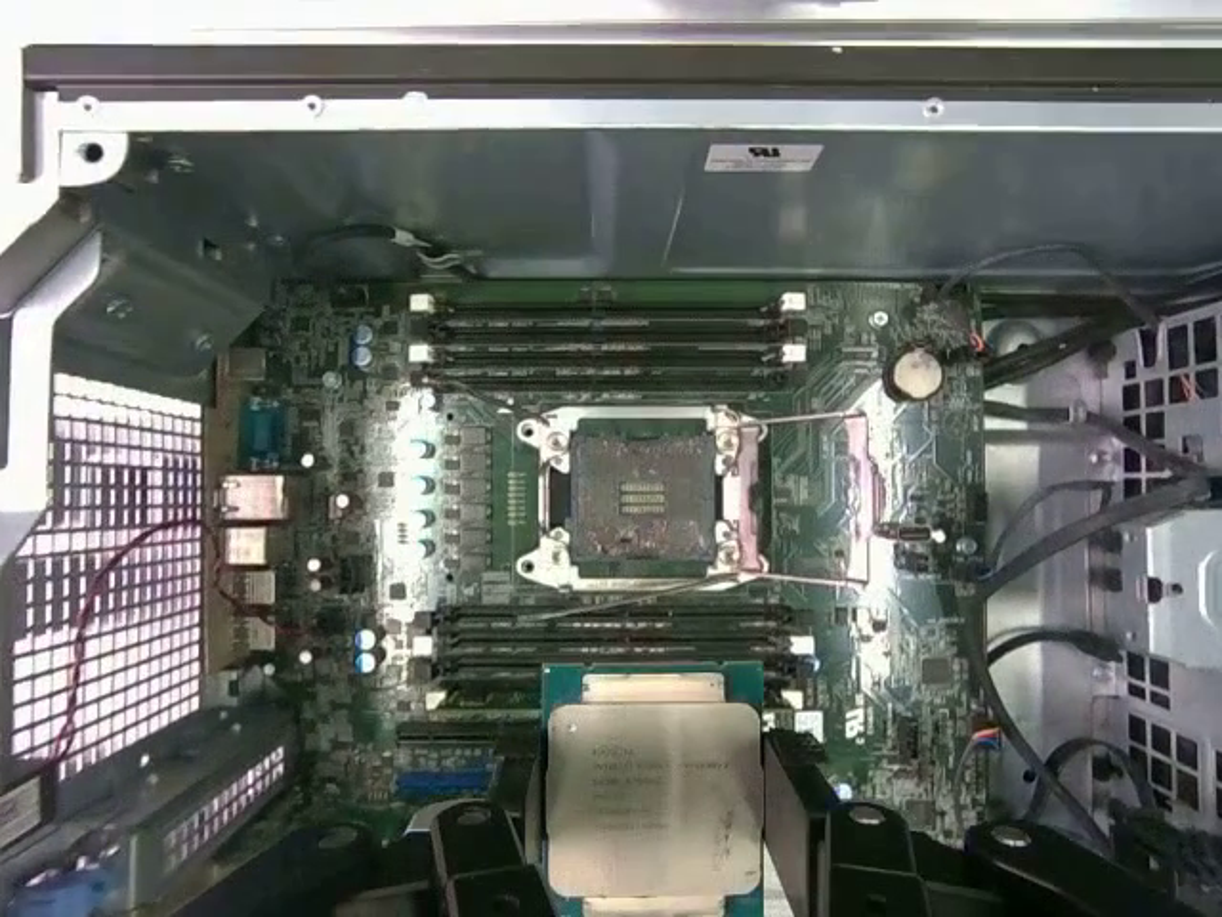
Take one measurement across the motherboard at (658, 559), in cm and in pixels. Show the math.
Actual size: about 30.1 cm
Edges: (226, 555), (978, 562)
Size in pixels = sqrt((978 - 226)^2 + (562 - 555)^2) = 752 px
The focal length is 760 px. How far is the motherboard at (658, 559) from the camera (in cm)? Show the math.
Distance from the camera = focal length * actual size / size in pixels = 760 * 30.1 / 752 = 30.4 cm
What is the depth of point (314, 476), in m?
0.32
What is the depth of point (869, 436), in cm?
31.6
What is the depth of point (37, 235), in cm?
17.1
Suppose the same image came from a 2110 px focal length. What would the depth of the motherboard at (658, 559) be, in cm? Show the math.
Distance from the camera = focal length * actual size / size in pixels = 2110 * 30.1 / 752 = 84.5 cm
